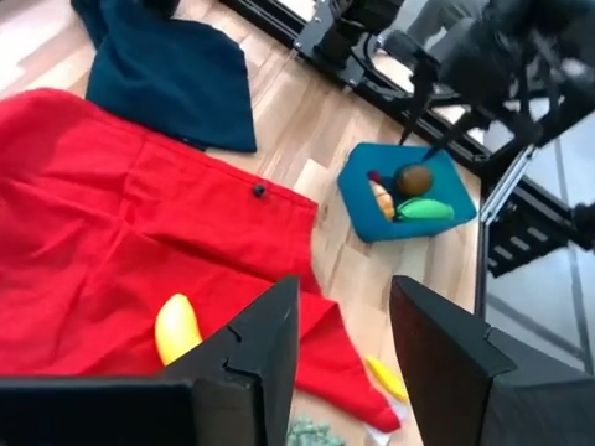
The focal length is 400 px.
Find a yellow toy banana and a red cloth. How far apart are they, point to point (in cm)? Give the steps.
Yellow toy banana: pixel (179, 338), depth: about 35.2 cm
Red cloth: pixel (84, 221), depth: about 38.0 cm
Gap in the image plane: about 14.4 cm
Depth gap = 38.0 - 35.2 = 2.8 cm
Straight-line distance = sqrt(gap in the image plane^2 + depth gap^2) = sqrt(14.4^2 + 2.8^2) = 14.7 cm
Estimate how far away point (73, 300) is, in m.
0.353
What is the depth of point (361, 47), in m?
0.684
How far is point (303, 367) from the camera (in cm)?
42.0
